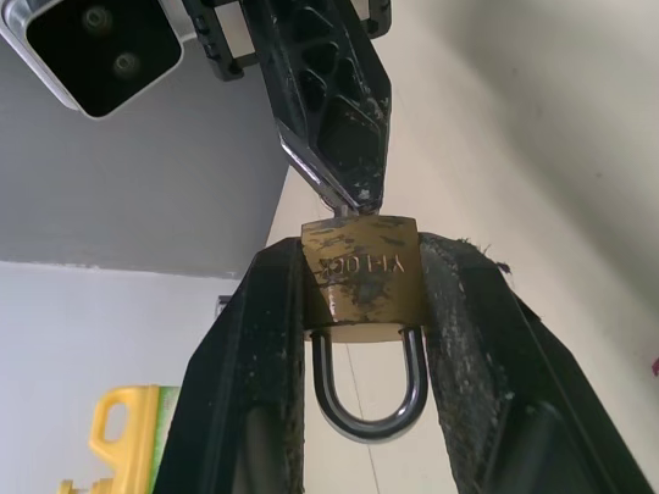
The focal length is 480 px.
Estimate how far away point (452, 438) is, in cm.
7.7
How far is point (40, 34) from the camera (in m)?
0.135
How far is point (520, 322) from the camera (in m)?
0.067
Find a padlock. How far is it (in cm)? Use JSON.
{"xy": [366, 289], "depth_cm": 8.8}
